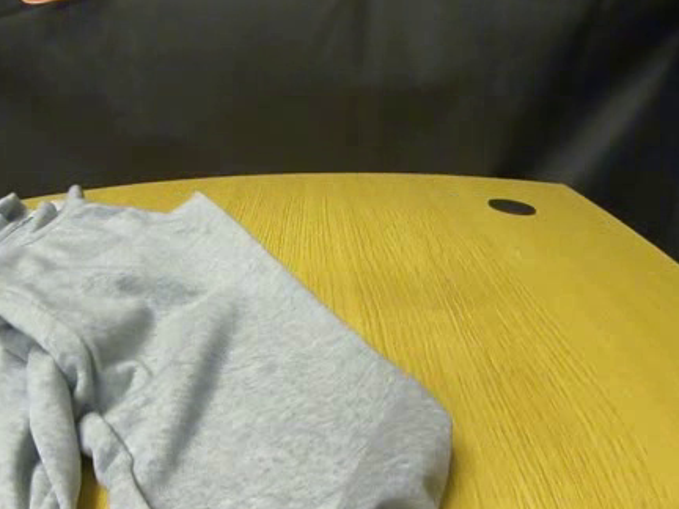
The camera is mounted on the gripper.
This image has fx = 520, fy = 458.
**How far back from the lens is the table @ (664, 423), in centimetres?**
22.2 centimetres.

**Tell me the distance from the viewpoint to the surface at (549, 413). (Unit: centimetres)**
23.2 centimetres.

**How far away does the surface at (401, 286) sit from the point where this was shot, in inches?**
14.3 inches.

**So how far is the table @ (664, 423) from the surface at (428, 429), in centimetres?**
14.5 centimetres.

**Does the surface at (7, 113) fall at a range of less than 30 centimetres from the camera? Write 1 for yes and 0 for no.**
0

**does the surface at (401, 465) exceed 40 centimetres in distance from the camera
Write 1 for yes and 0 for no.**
0

